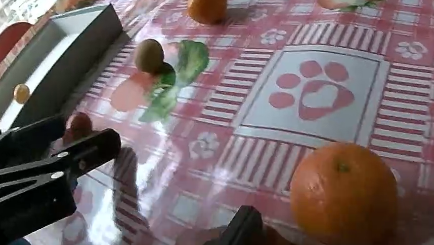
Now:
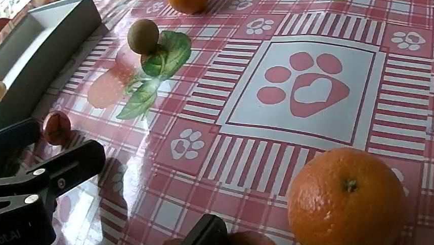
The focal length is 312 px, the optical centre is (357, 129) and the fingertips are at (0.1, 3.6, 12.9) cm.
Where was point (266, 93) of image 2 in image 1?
[277, 98]
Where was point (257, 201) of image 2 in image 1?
[265, 195]
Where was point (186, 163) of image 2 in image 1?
[203, 162]
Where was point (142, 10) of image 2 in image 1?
[162, 20]
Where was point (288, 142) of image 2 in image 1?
[295, 143]
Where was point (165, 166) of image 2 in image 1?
[183, 164]
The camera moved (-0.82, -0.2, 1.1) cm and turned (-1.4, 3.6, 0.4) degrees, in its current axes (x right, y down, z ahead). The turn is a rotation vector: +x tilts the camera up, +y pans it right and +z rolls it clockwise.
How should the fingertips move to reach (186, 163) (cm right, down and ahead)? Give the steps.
Match in image 1: (203, 162)
Lens distortion: too large to triangulate
Depth: about 12.9 cm
Right of the camera: about -7.9 cm
Down from the camera: about 1.6 cm
Offset = (right, down, depth) - fingertips = (-7.9, 1.6, 12.9) - (0.1, 3.6, 12.9) = (-8.0, -2.0, 0.0) cm
Would closing now pinch that exact spot? no
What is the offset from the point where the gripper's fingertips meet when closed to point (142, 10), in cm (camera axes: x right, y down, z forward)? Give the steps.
Match in image 1: (162, 20)
Lens distortion: too large to triangulate
Depth: about 22.1 cm
Right of the camera: about -19.8 cm
Down from the camera: about -11.0 cm
Offset = (right, down, depth) - fingertips = (-19.8, -11.0, 22.1) - (0.1, 3.6, 12.9) = (-19.9, -14.6, 9.2) cm
Would closing now pinch that exact spot? no
